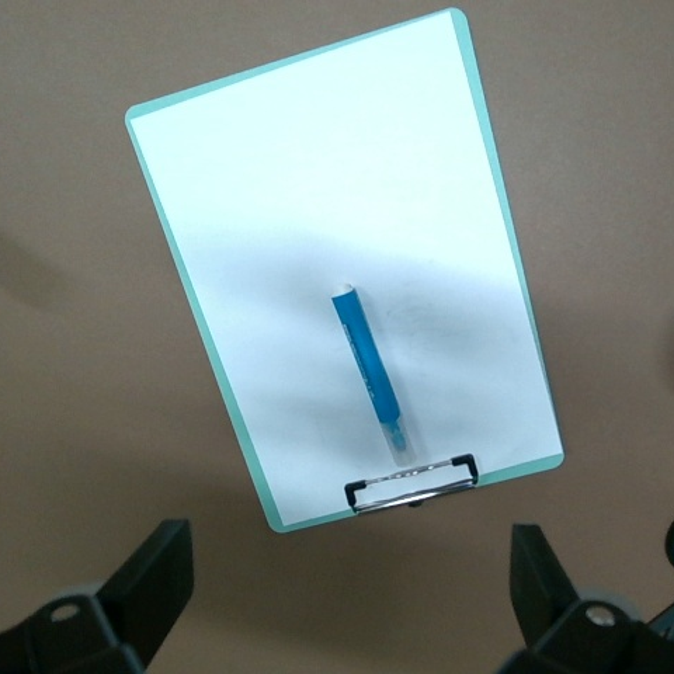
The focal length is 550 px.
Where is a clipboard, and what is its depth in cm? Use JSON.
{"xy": [312, 172], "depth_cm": 34.9}
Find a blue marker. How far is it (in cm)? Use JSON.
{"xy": [347, 301], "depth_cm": 35.2}
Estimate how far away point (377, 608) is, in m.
0.421
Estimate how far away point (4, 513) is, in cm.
41.0
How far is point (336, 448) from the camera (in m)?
0.389
